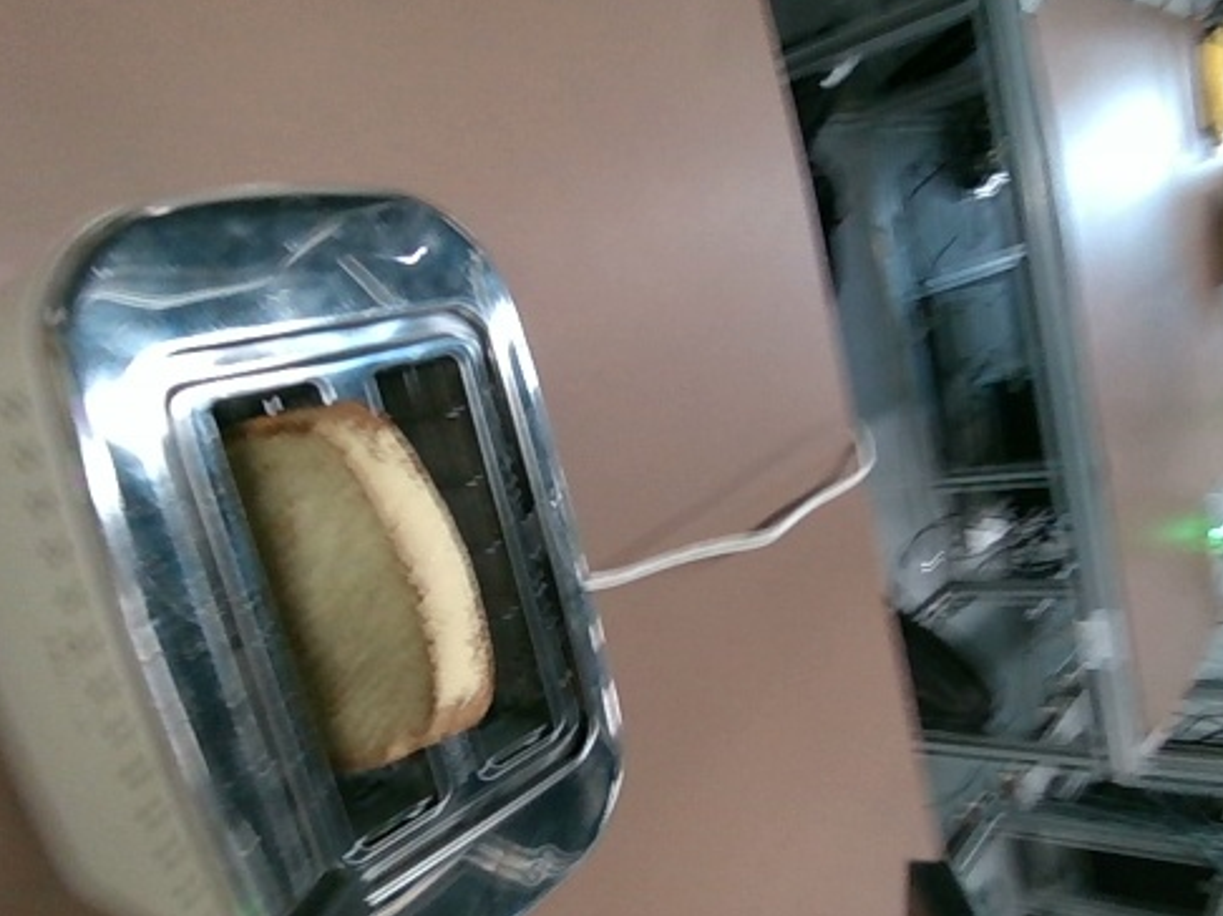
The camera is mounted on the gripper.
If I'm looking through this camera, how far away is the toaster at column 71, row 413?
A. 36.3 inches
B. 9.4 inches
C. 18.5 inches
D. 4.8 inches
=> B
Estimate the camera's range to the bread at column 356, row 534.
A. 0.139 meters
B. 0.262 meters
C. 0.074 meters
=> B
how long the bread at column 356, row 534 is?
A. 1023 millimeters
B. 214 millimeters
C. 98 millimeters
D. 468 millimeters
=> C
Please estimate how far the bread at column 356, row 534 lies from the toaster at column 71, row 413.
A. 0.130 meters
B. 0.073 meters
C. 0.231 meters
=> B
